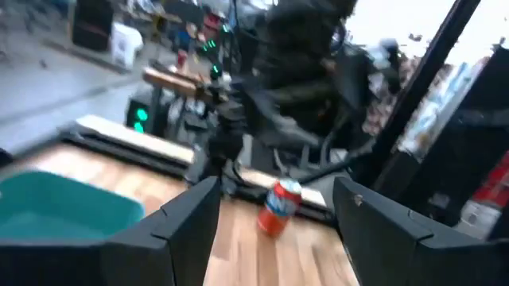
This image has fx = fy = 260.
Looking down the gripper's axis, the fingertips are behind the red can near x=285, y=195 by 36.9 centimeters.
The lateral shift required before the jaws line up with the red can near x=285, y=195 is 4.8 centimeters to the right.
For pointing at the red can near x=285, y=195, the required shift in the wrist image is down.
